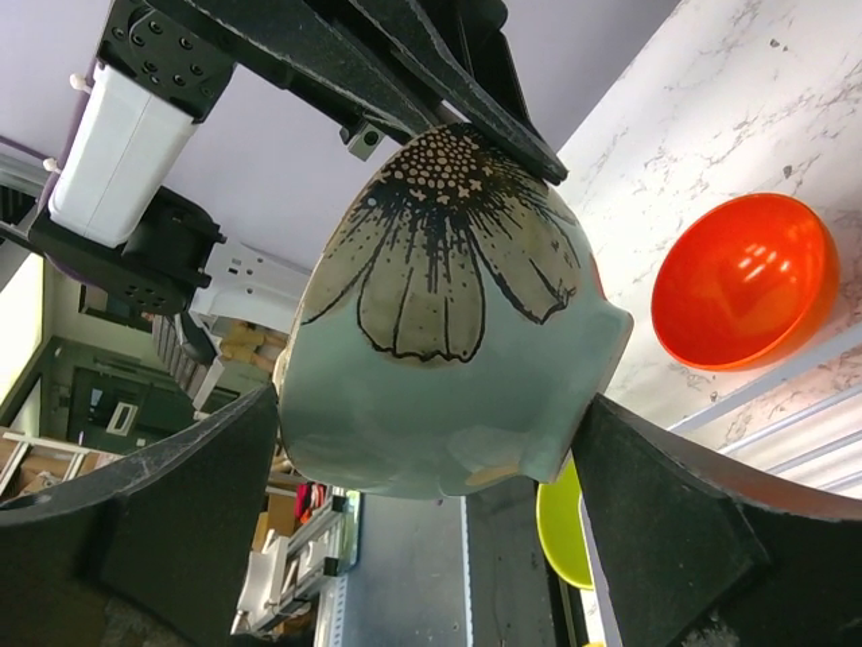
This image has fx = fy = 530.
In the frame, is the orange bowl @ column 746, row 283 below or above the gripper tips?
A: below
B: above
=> B
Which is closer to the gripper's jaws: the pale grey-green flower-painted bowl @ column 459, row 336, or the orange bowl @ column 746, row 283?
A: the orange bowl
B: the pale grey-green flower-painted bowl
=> B
